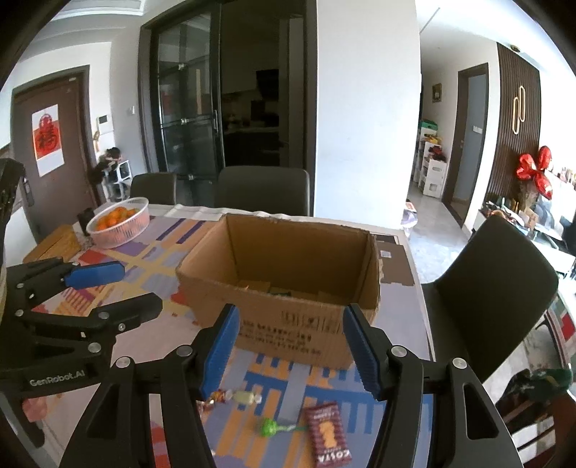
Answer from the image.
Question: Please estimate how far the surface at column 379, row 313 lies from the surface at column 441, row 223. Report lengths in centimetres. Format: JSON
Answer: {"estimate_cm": 250.4}

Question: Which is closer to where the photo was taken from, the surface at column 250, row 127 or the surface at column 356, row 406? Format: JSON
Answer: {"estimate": "surface at column 356, row 406"}

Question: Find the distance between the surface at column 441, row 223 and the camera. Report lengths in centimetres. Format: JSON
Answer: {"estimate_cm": 220.7}

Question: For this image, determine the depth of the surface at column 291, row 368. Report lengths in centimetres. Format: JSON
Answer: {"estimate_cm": 28.4}

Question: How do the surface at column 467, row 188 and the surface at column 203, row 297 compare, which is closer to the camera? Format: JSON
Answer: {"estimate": "surface at column 203, row 297"}

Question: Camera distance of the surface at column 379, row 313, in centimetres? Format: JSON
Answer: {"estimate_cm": 36.3}

